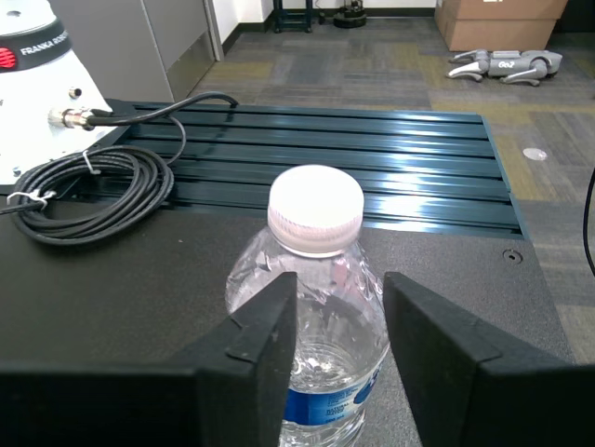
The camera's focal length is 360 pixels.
What's the camera depth reading for the spot at pixel (548, 327)? Answer: 28 cm
How do the spot at pixel (190, 107) and the spot at pixel (224, 156) compare, which is closer to the camera? Answer: The spot at pixel (224, 156)
Tell me how much more distant the spot at pixel (428, 32) is than the spot at pixel (59, 340). Answer: 261 cm
At what distance from the camera does the spot at pixel (538, 168) appear? Answer: 157 cm
Measure the spot at pixel (190, 107) to the spot at pixel (538, 168), straight line. Answer: 156 cm
I'd like the distance from the camera to the spot at pixel (334, 282). Answer: 13 cm
